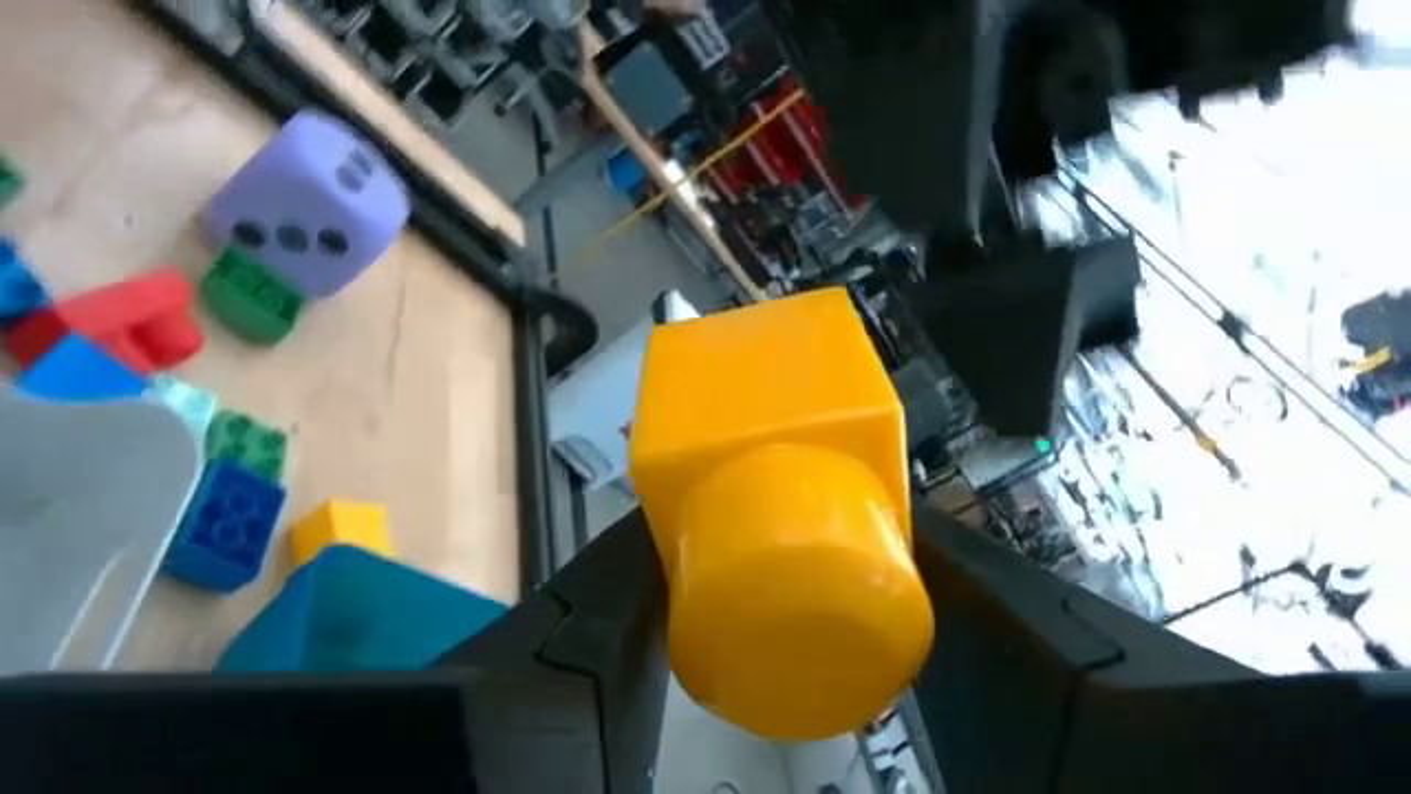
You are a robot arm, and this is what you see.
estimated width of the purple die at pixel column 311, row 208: 97 millimeters
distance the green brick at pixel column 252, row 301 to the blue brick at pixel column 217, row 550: 152 millimeters
